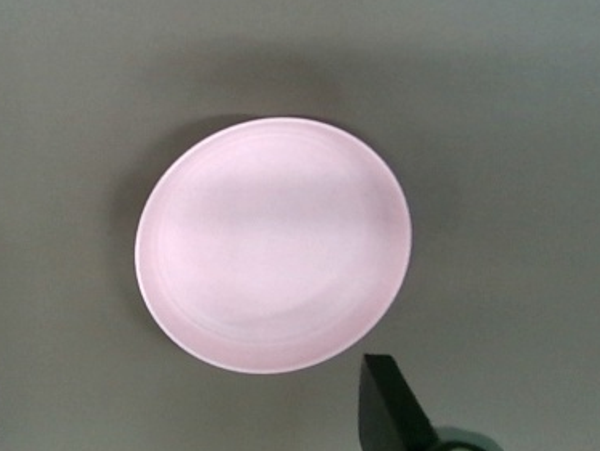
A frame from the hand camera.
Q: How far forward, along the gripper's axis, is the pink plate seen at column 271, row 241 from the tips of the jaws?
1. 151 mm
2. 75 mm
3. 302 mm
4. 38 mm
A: 3. 302 mm
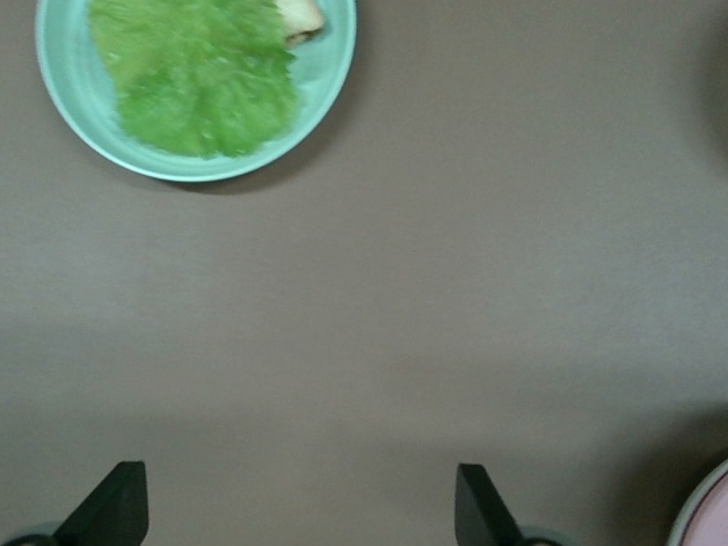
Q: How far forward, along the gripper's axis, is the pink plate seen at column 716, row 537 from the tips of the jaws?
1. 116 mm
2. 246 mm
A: 1. 116 mm
